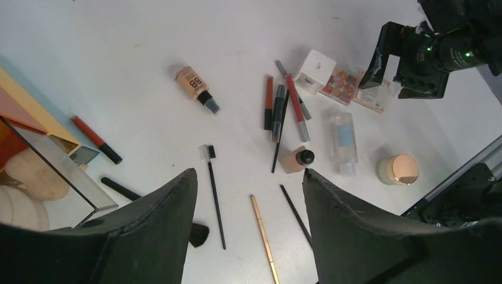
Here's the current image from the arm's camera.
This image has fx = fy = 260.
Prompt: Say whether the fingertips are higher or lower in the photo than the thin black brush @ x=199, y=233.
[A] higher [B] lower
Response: A

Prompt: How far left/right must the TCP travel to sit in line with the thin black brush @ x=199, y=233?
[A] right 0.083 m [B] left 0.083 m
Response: B

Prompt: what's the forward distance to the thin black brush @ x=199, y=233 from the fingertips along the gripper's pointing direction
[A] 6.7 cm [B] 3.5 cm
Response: A

